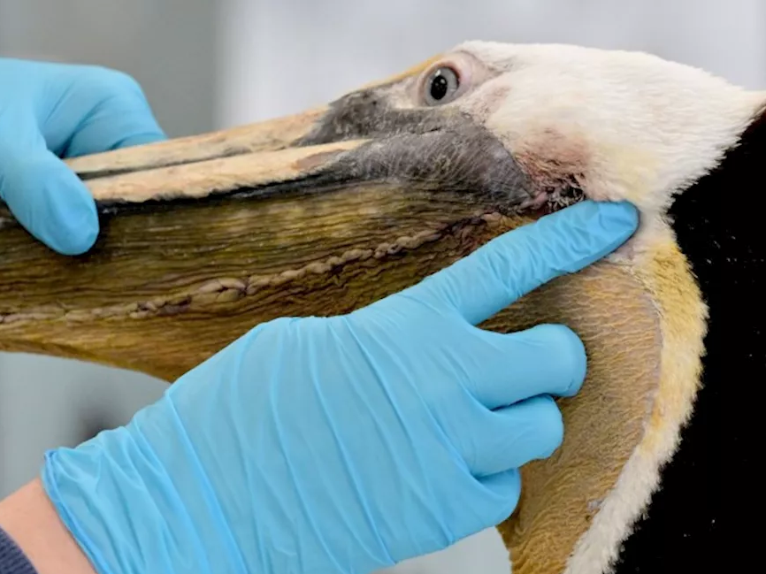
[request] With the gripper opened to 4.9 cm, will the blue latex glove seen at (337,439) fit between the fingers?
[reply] No
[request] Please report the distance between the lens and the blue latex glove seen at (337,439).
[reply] Approx. 49.5 cm
